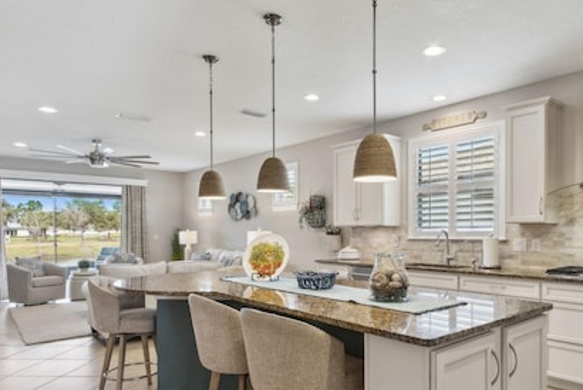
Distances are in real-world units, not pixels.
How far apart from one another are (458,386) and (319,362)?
550 mm

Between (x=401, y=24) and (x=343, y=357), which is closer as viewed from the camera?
(x=343, y=357)

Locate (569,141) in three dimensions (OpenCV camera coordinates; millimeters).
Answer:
(2462, -470, 3697)

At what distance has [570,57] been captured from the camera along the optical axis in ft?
11.1

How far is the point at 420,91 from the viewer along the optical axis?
4.33 metres

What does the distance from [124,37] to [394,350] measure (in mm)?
2955

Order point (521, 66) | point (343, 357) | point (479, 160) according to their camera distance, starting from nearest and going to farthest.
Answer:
point (343, 357)
point (521, 66)
point (479, 160)

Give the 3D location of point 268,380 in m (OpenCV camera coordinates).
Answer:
(-0.10, 0.81, 1.84)

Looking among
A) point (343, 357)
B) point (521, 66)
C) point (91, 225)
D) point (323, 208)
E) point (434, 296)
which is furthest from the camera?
point (91, 225)

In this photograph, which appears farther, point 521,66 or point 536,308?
point 521,66

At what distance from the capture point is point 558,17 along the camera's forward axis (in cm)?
280

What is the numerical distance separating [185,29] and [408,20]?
1518 millimetres

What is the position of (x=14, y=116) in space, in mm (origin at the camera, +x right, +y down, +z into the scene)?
(-3311, -919, 5772)

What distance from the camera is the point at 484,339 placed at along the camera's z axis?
1.64 meters

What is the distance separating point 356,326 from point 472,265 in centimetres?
286

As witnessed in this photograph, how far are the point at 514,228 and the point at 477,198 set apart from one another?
49 centimetres

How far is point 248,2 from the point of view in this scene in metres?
2.81

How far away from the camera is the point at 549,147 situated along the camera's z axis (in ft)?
11.9

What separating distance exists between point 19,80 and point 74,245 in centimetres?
593

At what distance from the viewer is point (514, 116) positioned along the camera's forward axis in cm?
384

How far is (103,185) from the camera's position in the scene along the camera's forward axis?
9830 mm

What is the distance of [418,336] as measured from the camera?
1.41m

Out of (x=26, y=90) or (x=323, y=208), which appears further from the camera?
(x=323, y=208)
